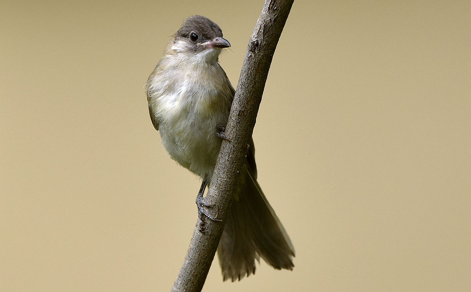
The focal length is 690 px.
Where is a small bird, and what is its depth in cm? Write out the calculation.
Position in the image: (199, 141)
Opposite edges: (173, 35), (254, 273)
Size in the image = sqrt((254 - 173)^2 + (273 - 35)^2) = 251 px
Real size ≈ 15.0 cm
Depth = focal length * real size / size in the image = 690 * 15.0 / 251 = 41.2 cm
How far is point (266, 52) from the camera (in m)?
0.328
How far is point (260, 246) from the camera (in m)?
0.441
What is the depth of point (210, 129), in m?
0.400
